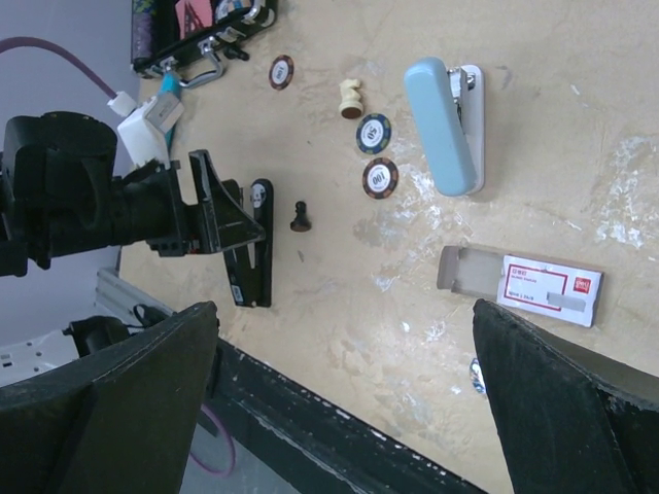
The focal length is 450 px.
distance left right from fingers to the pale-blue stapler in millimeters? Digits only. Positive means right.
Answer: 71
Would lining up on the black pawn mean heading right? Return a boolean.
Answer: false
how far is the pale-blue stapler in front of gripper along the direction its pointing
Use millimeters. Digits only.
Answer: 211
